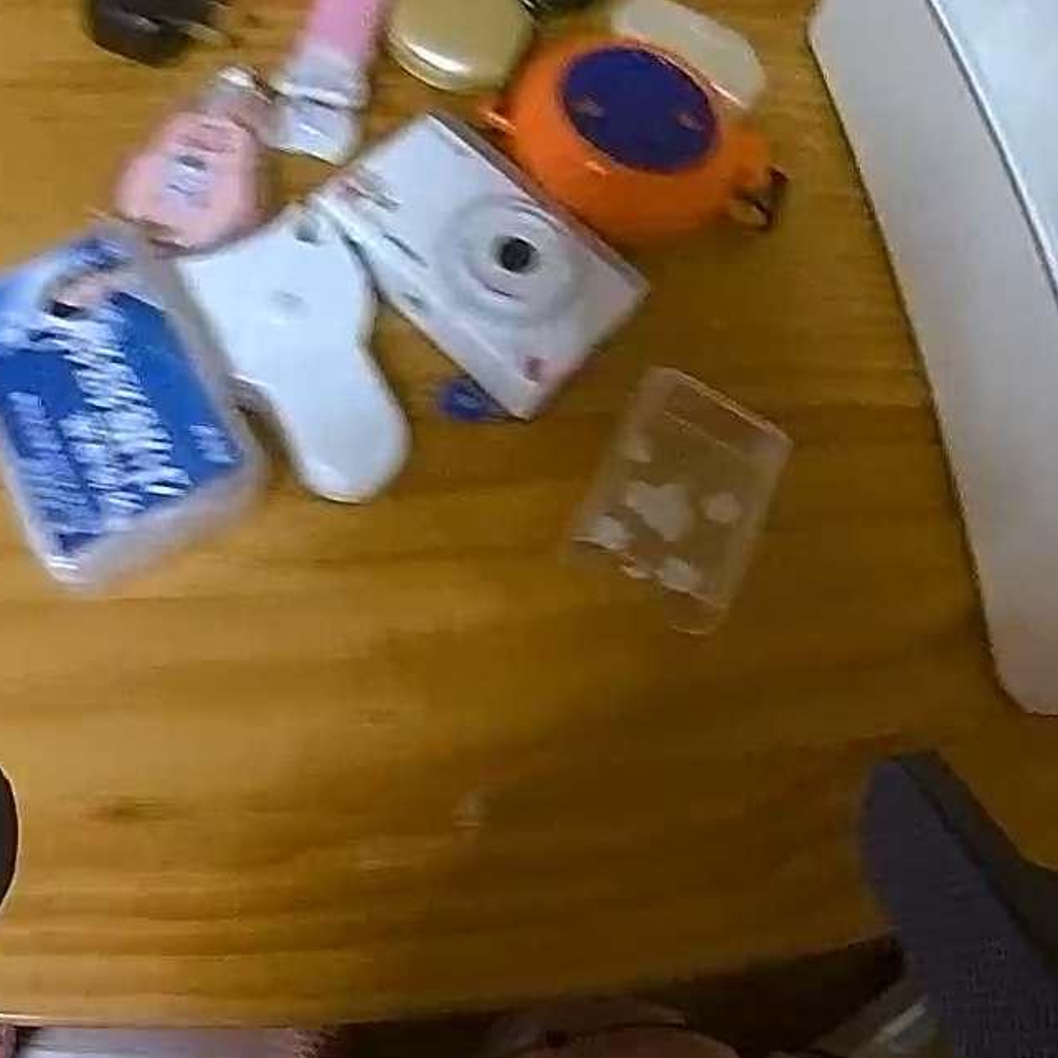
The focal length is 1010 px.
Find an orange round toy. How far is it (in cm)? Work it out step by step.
Pixel: (641, 152)
Opposite edges: (532, 59), (720, 214)
Size in the image = √((720 - 532)² + (214 - 59)²) = 244 px
True size ≈ 7.7 cm
Distance = focal length × true size / size in the image = 1010 × 7.7 / 244 = 31.9 cm
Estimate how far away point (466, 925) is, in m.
0.240
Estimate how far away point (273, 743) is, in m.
0.250
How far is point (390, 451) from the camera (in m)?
0.268
